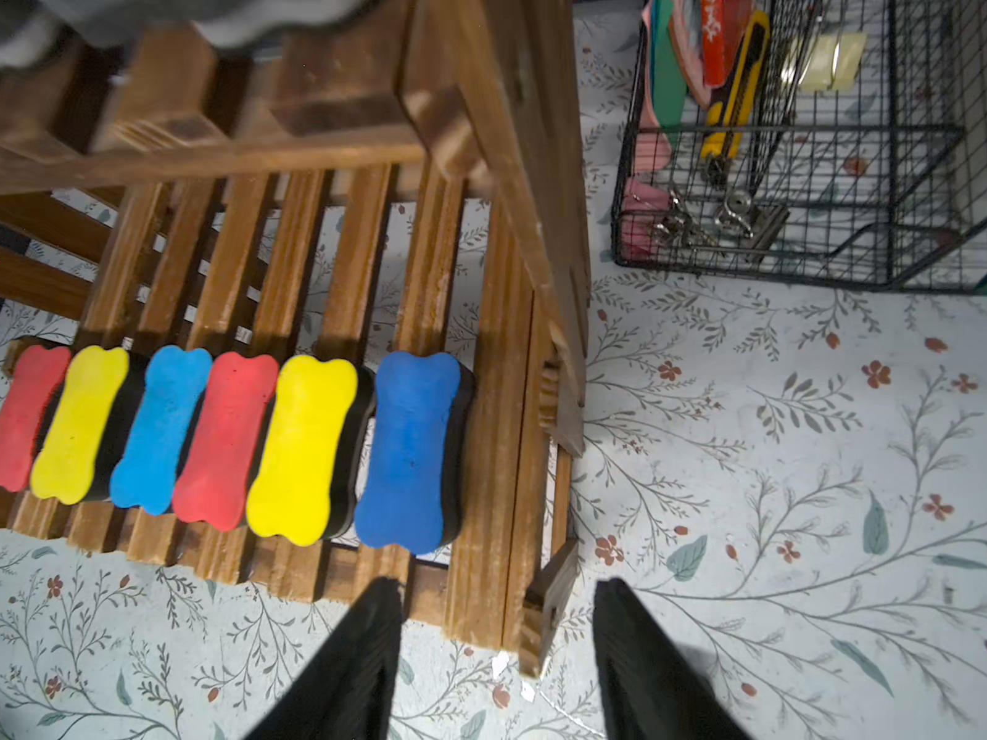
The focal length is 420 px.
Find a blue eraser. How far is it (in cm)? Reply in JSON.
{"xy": [409, 507], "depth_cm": 15.9}
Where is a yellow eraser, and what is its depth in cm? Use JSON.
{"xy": [64, 466], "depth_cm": 20.5}
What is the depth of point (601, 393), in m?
0.320
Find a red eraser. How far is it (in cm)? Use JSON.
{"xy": [241, 386], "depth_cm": 19.4}
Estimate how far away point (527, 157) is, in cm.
8.4
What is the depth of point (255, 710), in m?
0.318
